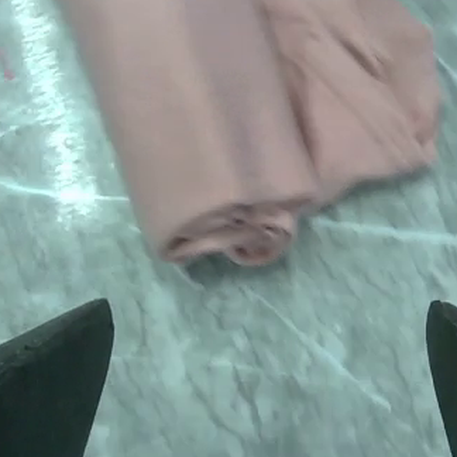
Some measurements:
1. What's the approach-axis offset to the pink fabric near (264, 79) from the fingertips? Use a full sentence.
In the pointing direction, the distance still to close between the jaws and the pink fabric near (264, 79) is 114 millimetres.
